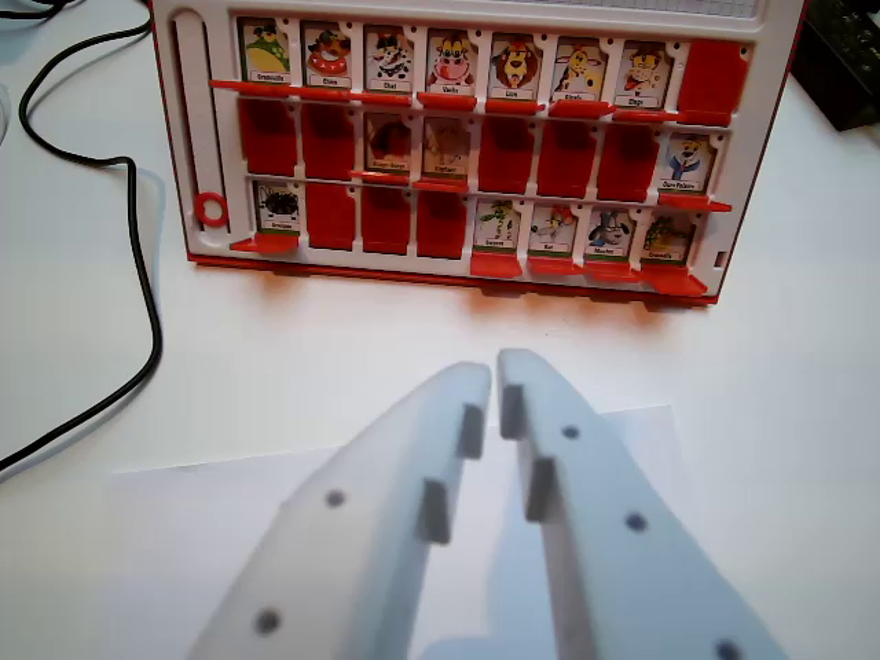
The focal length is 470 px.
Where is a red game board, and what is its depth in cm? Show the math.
Pixel: (194, 138)
Edge pixels: (172, 152), (762, 152)
Size in the image = 762 - 172 = 590 px
Real size ≈ 30.7 cm
Depth = focal length · real size / size in the image = 470 · 30.7 / 590 = 24.5 cm
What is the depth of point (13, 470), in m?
0.244
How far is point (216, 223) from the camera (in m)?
0.275
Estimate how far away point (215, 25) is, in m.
0.231
